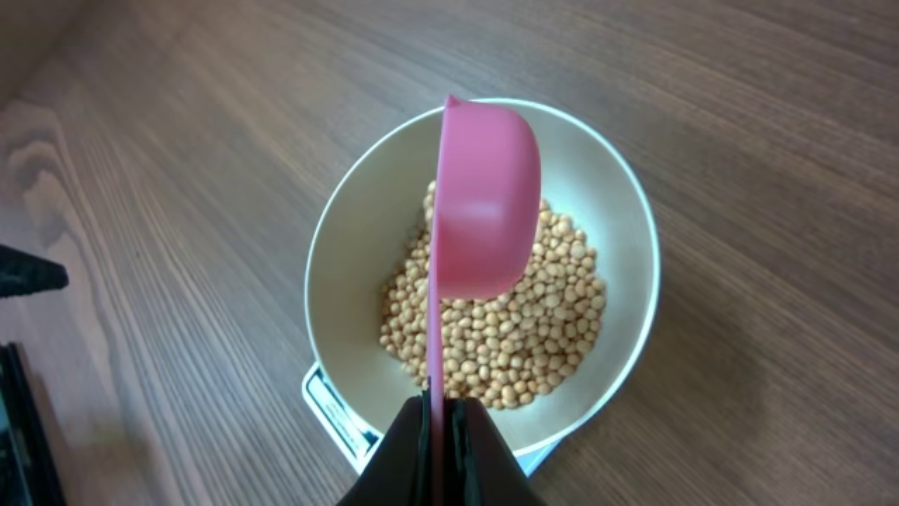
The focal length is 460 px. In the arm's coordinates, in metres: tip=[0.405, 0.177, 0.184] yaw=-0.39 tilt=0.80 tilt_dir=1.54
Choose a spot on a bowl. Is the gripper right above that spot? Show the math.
Bowl: at (587, 180)
Spot straight below the gripper: (443, 419)
Error right in the image ≈ 0.032 m
Error up in the image ≈ 0.105 m
Image right, in the arm's axes = (cos(yaw), sin(yaw)) = (cos(-0.39), sin(-0.39)) = (0.925, -0.380)
Image up, in the arm's axes = (-sin(yaw), cos(yaw)) = (0.380, 0.925)
Move = error right * image right + error up * image up = 0.032 * (0.925, -0.380) + 0.105 * (0.380, 0.925) = (0.070, 0.085) m
New position = tip + move = (0.405, 0.177) + (0.070, 0.085) = (0.475, 0.262) m
Length of the move = sqrt(0.070^2 + 0.085^2) = 0.110 m
Lined up (within 0.02 m)? 0.110 >= 0.02, so no
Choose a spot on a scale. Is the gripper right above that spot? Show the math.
Scale: at (357, 437)
Spot straight below the gripper: (443, 419)
Error right in the image ≈ -0.127 m
Error up in the image ≈ -0.021 m
Image right, in the arm's axes = (cos(yaw), sin(yaw)) = (cos(-0.39), sin(-0.39)) = (0.925, -0.380)
Image up, in the arm's axes = (-sin(yaw), cos(yaw)) = (0.380, 0.925)
Move = error right * image right + error up * image up = -0.127 * (0.925, -0.380) + (-0.021) * (0.380, 0.925) = (-0.125, 0.029) m
New position = tip + move = (0.405, 0.177) + (-0.125, 0.029) = (0.280, 0.206) m
Length of the move = sqrt((-0.125)^2 + 0.029^2) = 0.128 m
Lined up (within 0.02 m)? 0.128 >= 0.02, so no
